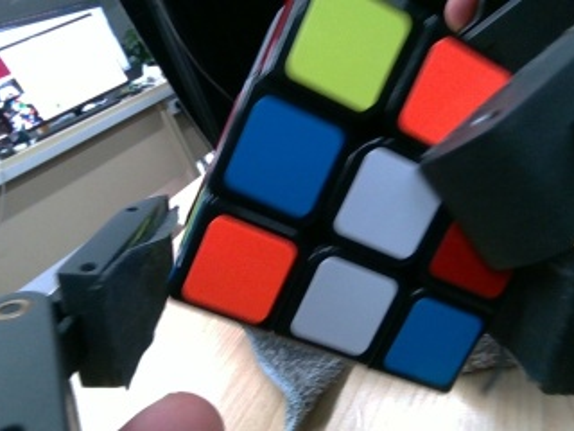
**Checking: how far is point (x=147, y=105) from my camera right now?
[A] 67.0 inches
[B] 141.4 inches**
[A]

**For the log: distance between point (x=375, y=119) and point (x=147, y=105)?
[A] 204.2 inches
[B] 120.0 inches
[C] 41.5 inches
[D] 70.6 inches**
[D]

**Depth order question: does point (x=361, y=106) come after point (x=76, y=51) going away from the camera?
[A] No
[B] Yes**
[A]

**Depth estimate for point (x=271, y=413), please.
[A] 14.2 inches
[B] 7.8 inches**
[B]

**How far is point (x=375, y=119) from where the picture was taken?
[A] 2.4 inches
[B] 3.6 inches**
[B]

**camera to point (x=417, y=72) longer than camera to point (x=155, y=219)?
[A] Yes
[B] No**
[B]

**What's the length of the vector from point (x=361, y=106) to point (x=76, y=51)?
[A] 84.1 inches
[B] 55.5 inches**
[A]

